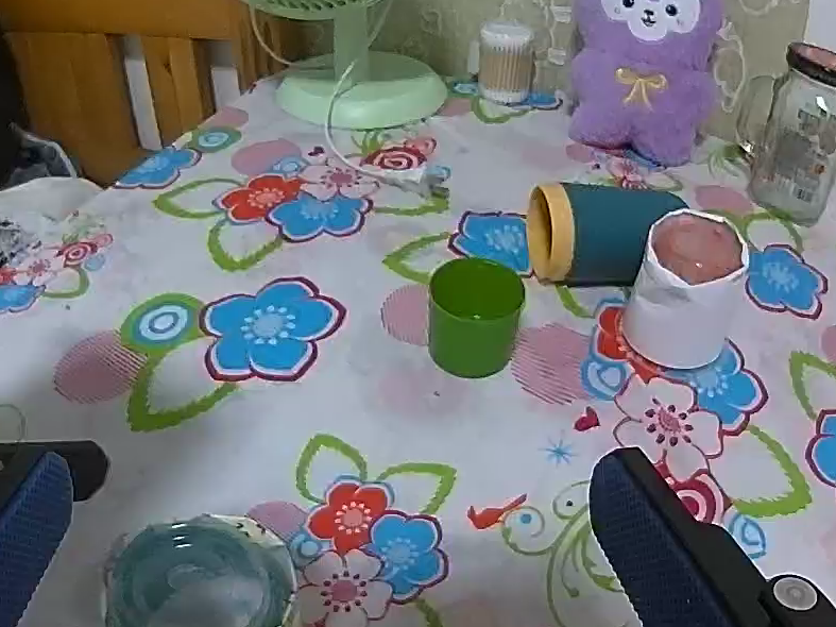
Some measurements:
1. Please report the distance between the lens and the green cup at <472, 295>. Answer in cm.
About 36.5 centimeters
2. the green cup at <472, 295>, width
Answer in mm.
About 47 millimeters
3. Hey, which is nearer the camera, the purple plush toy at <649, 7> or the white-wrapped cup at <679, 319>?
The white-wrapped cup
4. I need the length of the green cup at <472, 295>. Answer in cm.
About 6.7 centimeters
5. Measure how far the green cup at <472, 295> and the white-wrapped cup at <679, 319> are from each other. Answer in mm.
About 120 millimeters
